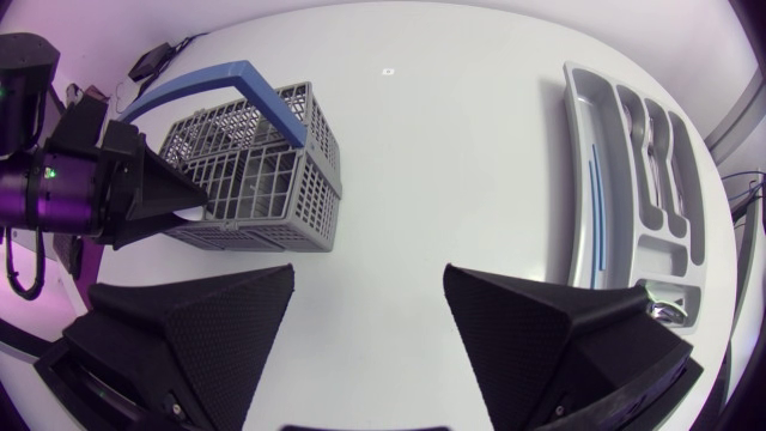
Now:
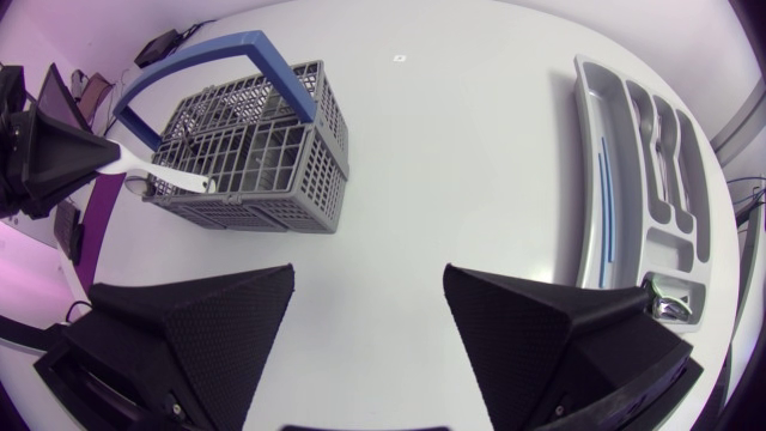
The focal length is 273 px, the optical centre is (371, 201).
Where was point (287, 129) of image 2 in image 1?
[279, 155]
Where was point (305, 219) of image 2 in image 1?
[301, 240]
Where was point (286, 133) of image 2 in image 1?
[278, 158]
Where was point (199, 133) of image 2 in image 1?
[192, 158]
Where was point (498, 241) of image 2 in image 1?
[490, 252]
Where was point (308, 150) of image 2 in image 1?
[300, 175]
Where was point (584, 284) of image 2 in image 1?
hidden
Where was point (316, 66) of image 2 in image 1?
[304, 88]
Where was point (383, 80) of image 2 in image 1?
[373, 95]
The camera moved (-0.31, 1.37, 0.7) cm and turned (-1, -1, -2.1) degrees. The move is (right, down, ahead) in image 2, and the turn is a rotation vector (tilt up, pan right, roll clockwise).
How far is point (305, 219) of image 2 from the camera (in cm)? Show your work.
Same point in image 1: (301, 240)
Lens distortion: small
Without the rotation = (301, 240) rotated by (1, 1, 2.1) degrees = (305, 233)
Disparity in y = 233 − 219 = 14 px
Pixels from centre = 233 − 201 = 32 px
Depth = (focal length × move down − pixels from centre × move ahead) / disparity = (273 × 1.37 − 32 × 0.7) / 14 = (374.01 − 22.4) / 14 = 351.61 / 14 = 25.1 cm
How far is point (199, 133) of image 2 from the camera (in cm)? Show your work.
Same point in image 1: (192, 158)
Lens distortion: too large to triangulate
Estimated depth ≈ 24.1 cm
